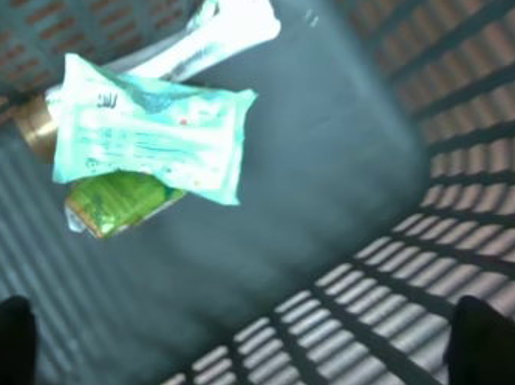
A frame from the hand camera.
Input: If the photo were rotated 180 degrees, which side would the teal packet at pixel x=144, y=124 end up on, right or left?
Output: right
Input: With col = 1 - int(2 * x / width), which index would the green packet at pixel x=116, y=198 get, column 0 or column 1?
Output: column 1
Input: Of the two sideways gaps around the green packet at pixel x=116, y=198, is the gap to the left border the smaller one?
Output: yes
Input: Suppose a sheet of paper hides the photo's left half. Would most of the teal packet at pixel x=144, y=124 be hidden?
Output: yes
